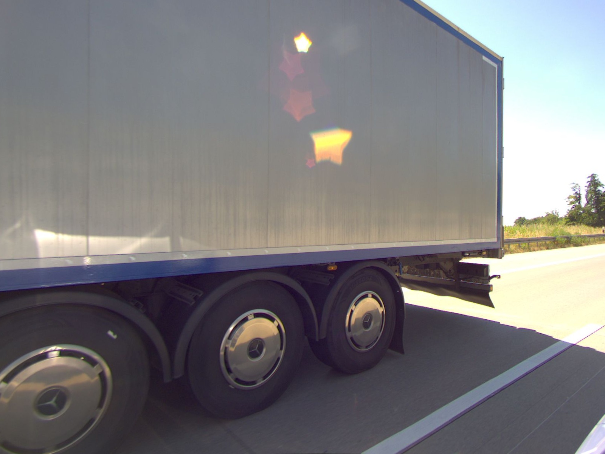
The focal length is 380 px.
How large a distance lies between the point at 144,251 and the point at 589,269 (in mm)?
13978

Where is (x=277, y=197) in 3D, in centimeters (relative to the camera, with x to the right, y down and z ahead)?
(-21, -24, 321)

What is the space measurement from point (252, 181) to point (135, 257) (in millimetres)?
1113

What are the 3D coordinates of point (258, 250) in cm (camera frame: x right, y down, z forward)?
(-32, 17, 280)

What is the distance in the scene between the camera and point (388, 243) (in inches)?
148

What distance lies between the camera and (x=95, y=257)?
83.4 inches

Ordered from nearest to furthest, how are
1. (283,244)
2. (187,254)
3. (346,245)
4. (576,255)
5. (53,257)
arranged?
(53,257), (187,254), (283,244), (346,245), (576,255)

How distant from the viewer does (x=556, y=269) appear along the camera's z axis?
38.4 feet

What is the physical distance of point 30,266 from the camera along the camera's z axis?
199cm

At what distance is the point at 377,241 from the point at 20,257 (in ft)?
8.82

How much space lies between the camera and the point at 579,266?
12.3 meters

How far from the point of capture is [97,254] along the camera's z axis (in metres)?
2.15

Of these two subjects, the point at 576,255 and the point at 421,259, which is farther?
the point at 576,255

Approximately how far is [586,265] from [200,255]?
14.7 m

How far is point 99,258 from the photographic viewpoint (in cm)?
213

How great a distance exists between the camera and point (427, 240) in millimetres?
4254

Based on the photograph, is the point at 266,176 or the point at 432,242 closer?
the point at 266,176

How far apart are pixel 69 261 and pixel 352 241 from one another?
2.15 meters

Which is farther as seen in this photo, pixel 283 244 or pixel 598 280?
pixel 598 280

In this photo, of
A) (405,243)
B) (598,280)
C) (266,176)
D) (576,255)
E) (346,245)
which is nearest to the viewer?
(266,176)

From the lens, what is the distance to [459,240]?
4.74 meters

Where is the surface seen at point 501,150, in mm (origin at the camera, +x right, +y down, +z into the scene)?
(2997, -1114, 5498)

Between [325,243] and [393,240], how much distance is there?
3.22 feet
